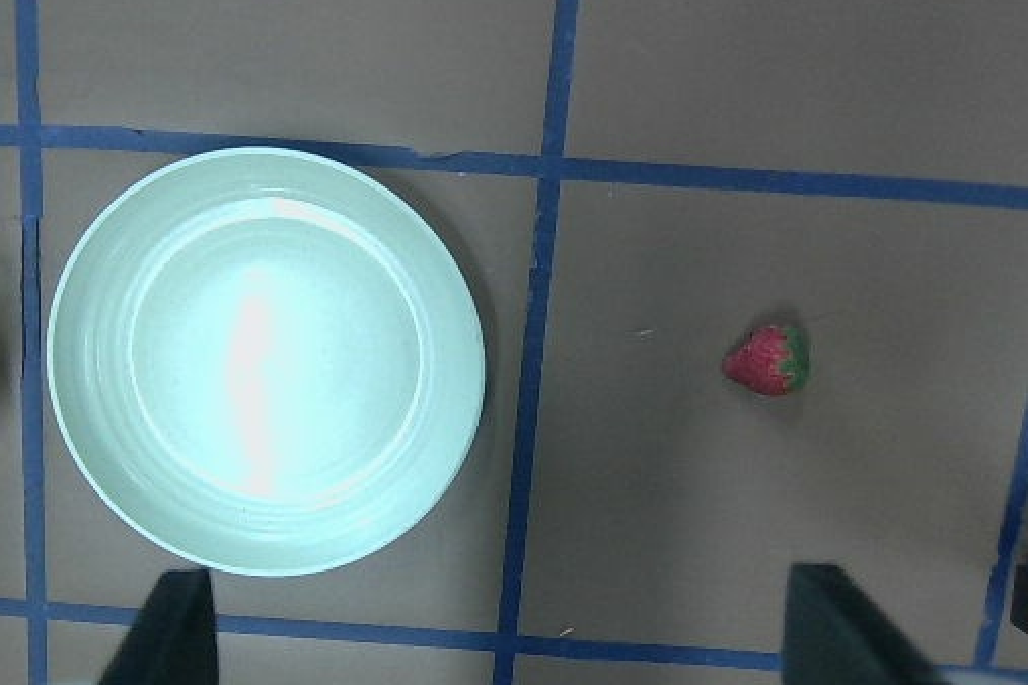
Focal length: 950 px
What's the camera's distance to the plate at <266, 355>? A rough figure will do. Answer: Roughly 45 cm.
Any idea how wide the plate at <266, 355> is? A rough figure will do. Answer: Something like 20 cm.
